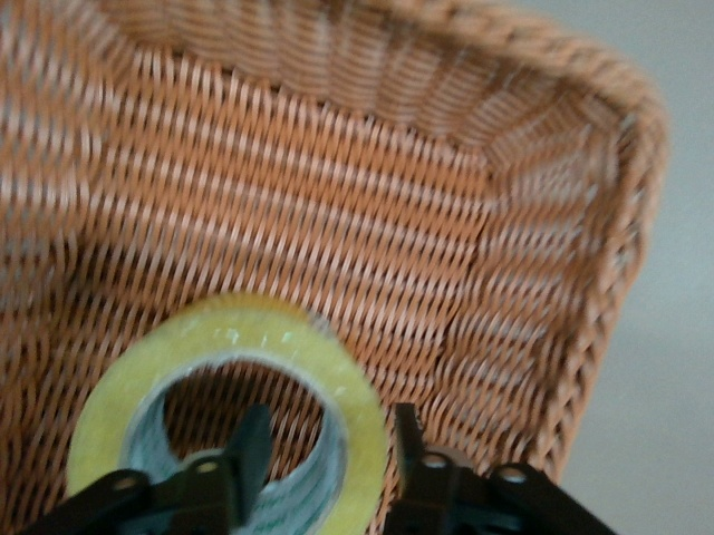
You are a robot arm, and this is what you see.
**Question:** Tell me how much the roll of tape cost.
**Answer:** I can't tell what the tape cost from a photo.

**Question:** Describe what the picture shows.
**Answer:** A roll of yellowish tape sits in a brown woven basket on a pale grey surface, with the black fingers of a gripper at the bottom edge.

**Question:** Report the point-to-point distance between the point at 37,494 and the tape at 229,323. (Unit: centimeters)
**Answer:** 12.4 cm

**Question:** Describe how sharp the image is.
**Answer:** The image is somewhat blurry, with soft edges and little fine detail.

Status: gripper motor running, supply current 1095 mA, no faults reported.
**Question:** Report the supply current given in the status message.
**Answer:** 1095 mA

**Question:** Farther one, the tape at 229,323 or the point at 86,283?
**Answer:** the point at 86,283

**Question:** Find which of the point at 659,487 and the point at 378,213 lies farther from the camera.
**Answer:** the point at 659,487

